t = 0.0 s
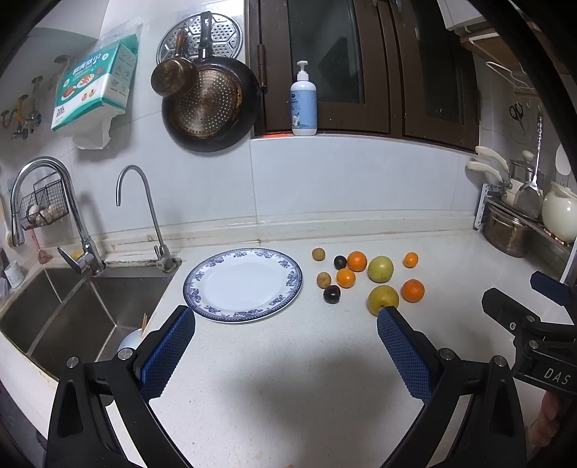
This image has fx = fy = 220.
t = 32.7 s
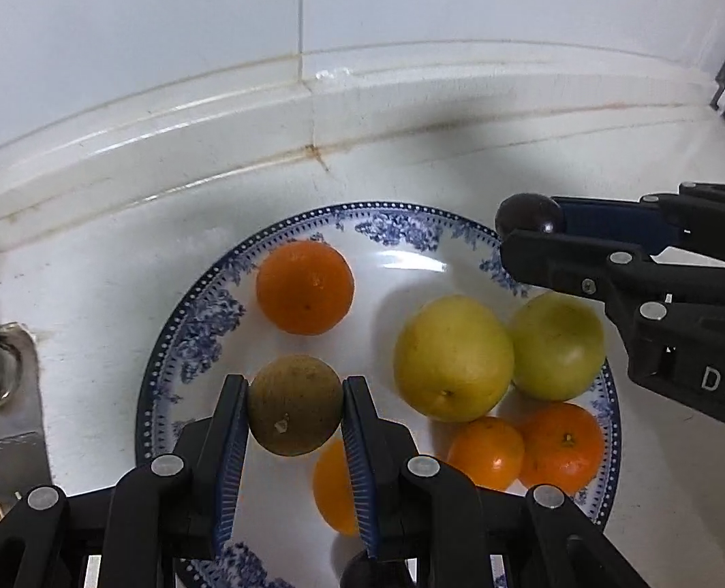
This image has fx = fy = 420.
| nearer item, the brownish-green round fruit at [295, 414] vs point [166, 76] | The brownish-green round fruit at [295, 414]. |
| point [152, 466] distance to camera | 7.3cm. |
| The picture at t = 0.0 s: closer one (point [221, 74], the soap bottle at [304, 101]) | Point [221, 74]. |
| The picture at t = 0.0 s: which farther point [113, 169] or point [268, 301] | Point [113, 169]. |
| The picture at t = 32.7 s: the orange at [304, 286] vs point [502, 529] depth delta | 9.0cm. |
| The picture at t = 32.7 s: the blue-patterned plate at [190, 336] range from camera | 16.7cm. |
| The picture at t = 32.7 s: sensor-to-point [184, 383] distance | 15.7cm. |
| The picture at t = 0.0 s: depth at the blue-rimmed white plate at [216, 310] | 32.8cm. |
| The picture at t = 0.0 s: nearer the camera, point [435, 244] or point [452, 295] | Point [452, 295]. |
